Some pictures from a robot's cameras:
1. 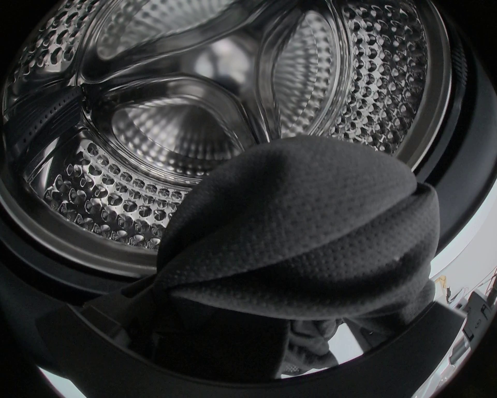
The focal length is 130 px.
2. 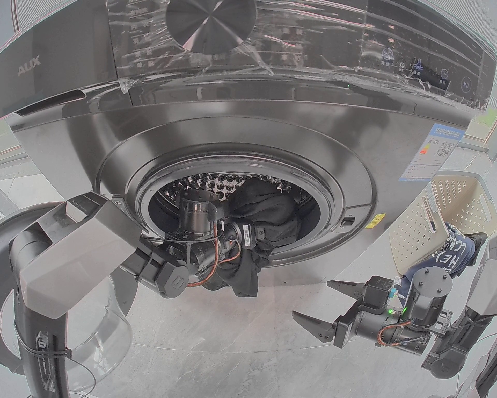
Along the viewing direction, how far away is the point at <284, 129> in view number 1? 263 mm
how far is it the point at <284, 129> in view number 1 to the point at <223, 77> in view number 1 160 mm
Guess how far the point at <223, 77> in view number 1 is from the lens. 153 mm
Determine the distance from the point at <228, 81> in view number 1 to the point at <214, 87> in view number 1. 23 mm
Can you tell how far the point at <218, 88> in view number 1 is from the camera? 163 mm
